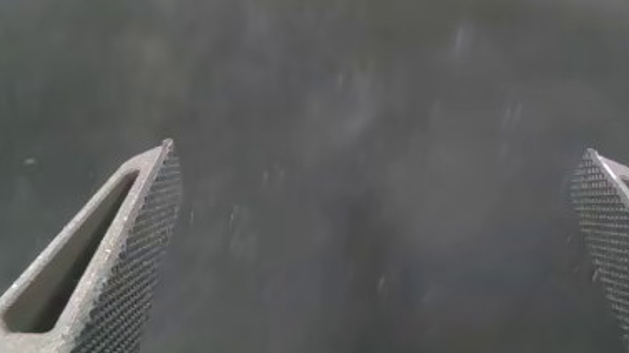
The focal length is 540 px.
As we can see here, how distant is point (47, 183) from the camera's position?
23.1 cm

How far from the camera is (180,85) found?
0.261 metres

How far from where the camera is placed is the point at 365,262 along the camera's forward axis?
0.227 m

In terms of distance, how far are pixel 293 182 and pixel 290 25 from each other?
9.3 centimetres

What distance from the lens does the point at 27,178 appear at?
232 millimetres

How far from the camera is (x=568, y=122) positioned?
0.896ft

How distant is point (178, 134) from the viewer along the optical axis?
24.9 cm

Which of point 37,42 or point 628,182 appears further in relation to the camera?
point 37,42

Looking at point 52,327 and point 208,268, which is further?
point 208,268

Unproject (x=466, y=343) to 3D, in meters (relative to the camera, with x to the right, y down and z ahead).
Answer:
(0.062, 0.068, 0.214)

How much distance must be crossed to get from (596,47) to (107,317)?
0.303m

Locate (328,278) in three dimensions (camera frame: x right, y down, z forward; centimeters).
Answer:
(0.6, 4.2, 22.2)

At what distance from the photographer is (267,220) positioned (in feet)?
0.759

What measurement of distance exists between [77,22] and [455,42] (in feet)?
0.640

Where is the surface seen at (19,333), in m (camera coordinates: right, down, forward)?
(-0.043, 0.023, 0.080)

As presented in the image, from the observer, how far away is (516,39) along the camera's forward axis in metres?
0.298

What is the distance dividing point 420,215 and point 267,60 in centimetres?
10.9

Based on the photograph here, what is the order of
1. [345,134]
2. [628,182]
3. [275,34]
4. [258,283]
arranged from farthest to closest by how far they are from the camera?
[275,34] > [345,134] > [258,283] > [628,182]

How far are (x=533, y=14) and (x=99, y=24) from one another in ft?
0.777

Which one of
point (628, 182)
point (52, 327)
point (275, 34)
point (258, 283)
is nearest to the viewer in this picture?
point (52, 327)

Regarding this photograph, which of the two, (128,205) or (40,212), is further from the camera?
(40,212)

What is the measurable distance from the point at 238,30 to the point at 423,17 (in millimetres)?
101

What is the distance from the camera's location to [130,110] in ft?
0.828
